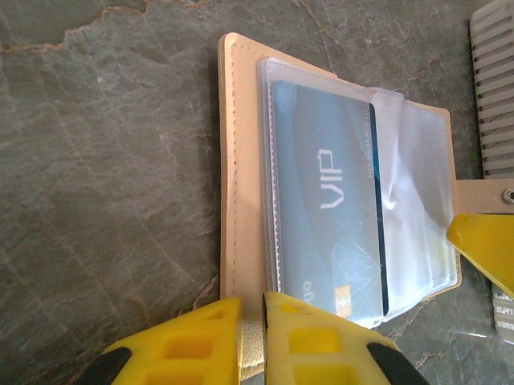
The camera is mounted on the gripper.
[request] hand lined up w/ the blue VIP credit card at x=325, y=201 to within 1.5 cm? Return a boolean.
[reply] False
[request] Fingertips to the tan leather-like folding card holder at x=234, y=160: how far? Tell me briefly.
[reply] Roughly 4.5 cm.
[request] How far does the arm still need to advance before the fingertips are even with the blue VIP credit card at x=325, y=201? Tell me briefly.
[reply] Around 2.8 cm to go.
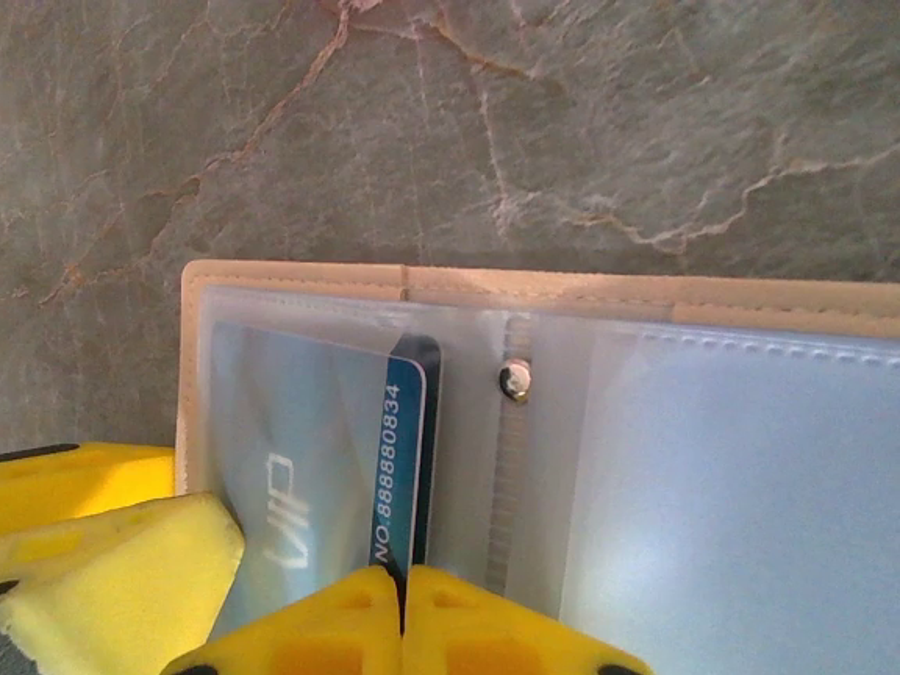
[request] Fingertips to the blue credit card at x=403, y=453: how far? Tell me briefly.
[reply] Roughly 2.3 cm.
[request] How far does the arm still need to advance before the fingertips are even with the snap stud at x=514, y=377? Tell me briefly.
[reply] Around 1.3 cm to go.
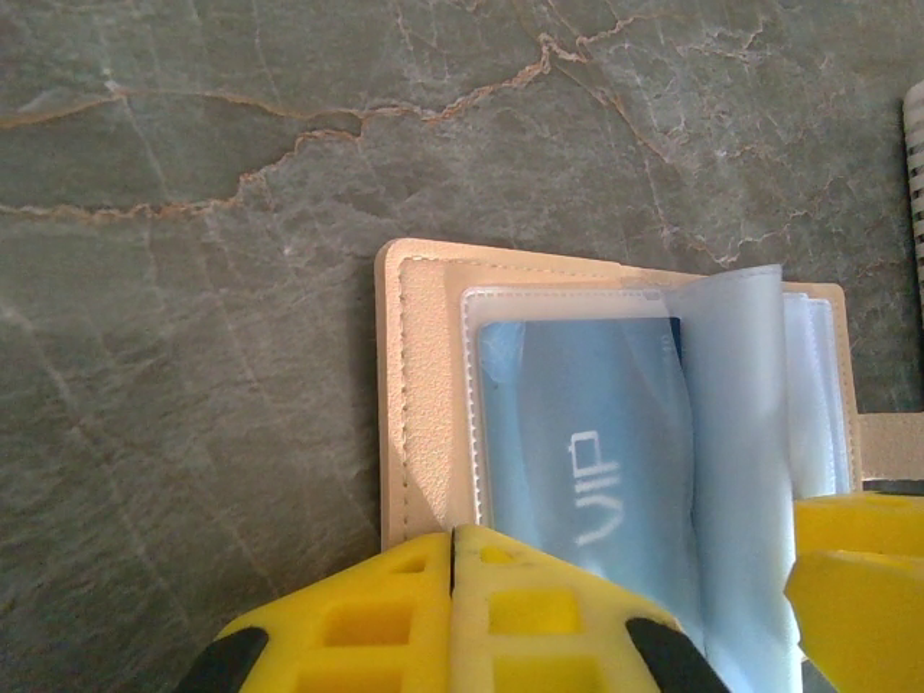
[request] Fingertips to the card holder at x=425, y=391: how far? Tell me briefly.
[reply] Roughly 2.8 cm.
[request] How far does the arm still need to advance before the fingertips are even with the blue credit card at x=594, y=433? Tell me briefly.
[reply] Around 2.3 cm to go.
